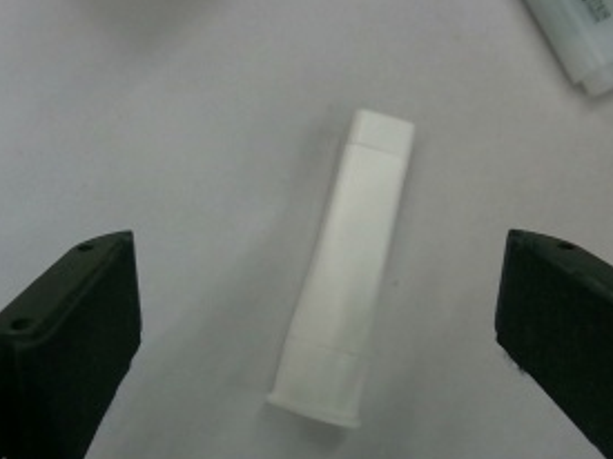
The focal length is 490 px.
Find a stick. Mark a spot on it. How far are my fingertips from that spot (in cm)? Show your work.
Where the fingertips would meet: pixel (322, 255), depth: about 11.4 cm
Stick: pixel (348, 275), depth: about 14.1 cm
Ahead = object depth - fingertip depth = 14.1 - 11.4 = 2.7 cm
Right of the fingertips: about 1.0 cm
Down from the fingertips: about 0.8 cm
Straight-line distance = sqrt(ahead^2 + right^2 + down^2) = sqrt(2.7^2 + 1.0^2 + 0.8^2) = 3.0 cm
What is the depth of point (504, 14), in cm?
17.8
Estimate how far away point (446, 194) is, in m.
0.162
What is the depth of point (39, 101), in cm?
15.7
